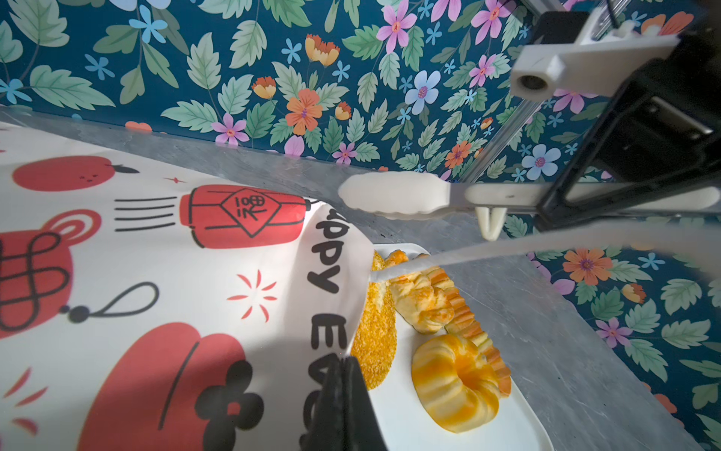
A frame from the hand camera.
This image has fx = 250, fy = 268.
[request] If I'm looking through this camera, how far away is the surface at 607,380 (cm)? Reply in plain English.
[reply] Seen from the camera, the surface at 607,380 lies at a depth of 44.9cm.
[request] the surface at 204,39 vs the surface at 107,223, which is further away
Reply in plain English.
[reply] Measured from the camera, the farther of the surface at 204,39 and the surface at 107,223 is the surface at 204,39.
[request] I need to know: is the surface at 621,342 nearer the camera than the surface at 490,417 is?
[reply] No
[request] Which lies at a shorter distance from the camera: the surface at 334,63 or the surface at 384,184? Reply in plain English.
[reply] In the depth comparison of the surface at 334,63 and the surface at 384,184, the closer one is the surface at 384,184.
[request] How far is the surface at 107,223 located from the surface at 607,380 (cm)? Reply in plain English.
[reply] Between the surface at 107,223 and the surface at 607,380, the distance is 72.2cm.
